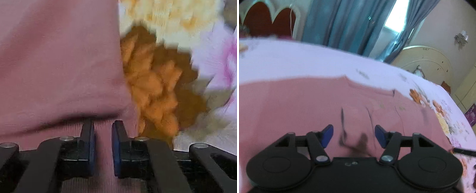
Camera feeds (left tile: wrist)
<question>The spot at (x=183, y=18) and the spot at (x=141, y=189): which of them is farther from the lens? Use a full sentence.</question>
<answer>Of the spot at (x=183, y=18) and the spot at (x=141, y=189), the more distant from the viewpoint is the spot at (x=183, y=18).</answer>
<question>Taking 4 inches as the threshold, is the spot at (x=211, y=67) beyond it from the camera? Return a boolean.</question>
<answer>true</answer>
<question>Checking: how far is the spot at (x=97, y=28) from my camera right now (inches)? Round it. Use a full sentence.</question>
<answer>The depth of the spot at (x=97, y=28) is 9 inches.</answer>
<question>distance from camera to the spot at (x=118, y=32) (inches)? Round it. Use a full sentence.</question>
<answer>The distance between the lens and the spot at (x=118, y=32) is 8 inches.</answer>
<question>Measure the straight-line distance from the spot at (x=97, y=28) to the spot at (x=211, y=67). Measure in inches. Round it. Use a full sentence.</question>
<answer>The direct distance between the spot at (x=97, y=28) and the spot at (x=211, y=67) works out to 4 inches.</answer>
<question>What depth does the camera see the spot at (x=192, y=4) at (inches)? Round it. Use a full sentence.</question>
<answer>The picture puts the spot at (x=192, y=4) at a depth of 9 inches.</answer>
